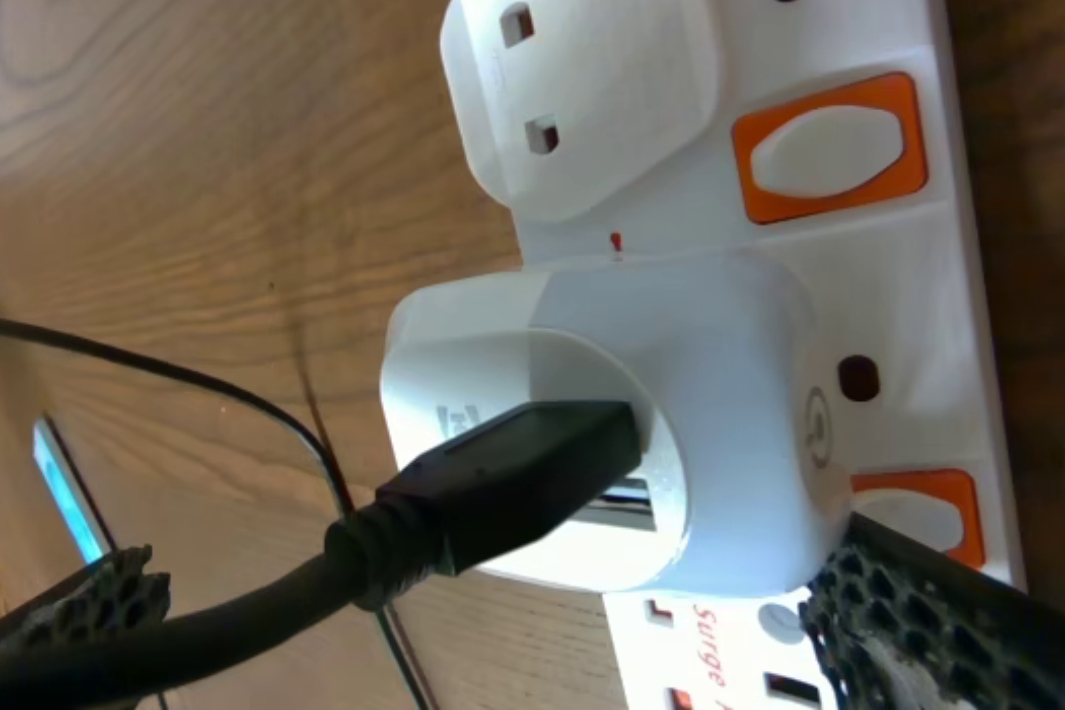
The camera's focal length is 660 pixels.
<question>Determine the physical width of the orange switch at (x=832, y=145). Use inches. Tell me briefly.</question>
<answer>About 0.6 in, judging by the image.</answer>
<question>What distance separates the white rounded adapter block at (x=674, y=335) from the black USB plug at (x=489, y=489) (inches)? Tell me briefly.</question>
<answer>1.2 in</answer>
